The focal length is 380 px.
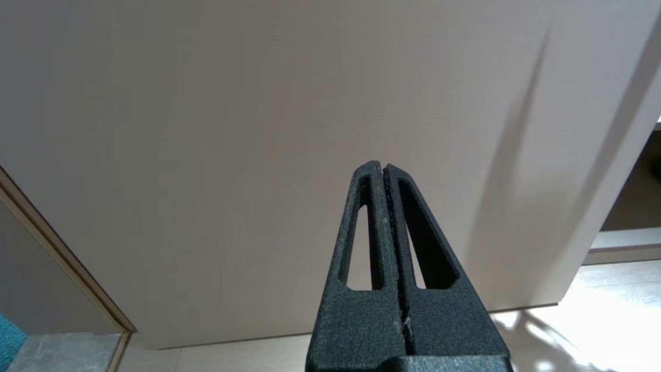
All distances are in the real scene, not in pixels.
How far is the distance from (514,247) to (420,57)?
17.09 inches

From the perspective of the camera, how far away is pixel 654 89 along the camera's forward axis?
0.512 metres

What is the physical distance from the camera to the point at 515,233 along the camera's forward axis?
2.225 feet

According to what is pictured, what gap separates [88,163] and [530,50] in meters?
0.598

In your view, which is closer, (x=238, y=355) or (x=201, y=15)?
(x=201, y=15)

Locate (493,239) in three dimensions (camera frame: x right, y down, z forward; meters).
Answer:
(0.298, 0.099, 0.685)

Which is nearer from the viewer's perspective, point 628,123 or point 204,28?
point 204,28

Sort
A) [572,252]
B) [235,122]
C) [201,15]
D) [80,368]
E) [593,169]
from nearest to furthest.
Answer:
1. [201,15]
2. [235,122]
3. [593,169]
4. [572,252]
5. [80,368]

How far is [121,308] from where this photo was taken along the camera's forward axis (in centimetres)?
73.7

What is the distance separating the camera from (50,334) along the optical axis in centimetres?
88.6

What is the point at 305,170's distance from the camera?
0.560 metres

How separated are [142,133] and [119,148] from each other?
0.043 metres

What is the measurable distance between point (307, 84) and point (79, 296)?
645 millimetres

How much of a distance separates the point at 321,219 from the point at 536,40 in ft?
1.286

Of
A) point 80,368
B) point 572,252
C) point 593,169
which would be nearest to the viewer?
point 593,169

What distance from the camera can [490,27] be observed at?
44.7cm

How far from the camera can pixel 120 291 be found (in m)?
0.706

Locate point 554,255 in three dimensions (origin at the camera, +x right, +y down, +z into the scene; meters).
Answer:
(0.442, 0.138, 0.730)

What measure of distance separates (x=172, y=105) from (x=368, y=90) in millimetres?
246

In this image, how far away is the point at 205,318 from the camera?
0.774 meters

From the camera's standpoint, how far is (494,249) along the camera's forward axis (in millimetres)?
702

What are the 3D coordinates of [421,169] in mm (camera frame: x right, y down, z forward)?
(137, -24, 572)

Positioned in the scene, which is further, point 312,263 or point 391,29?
point 312,263
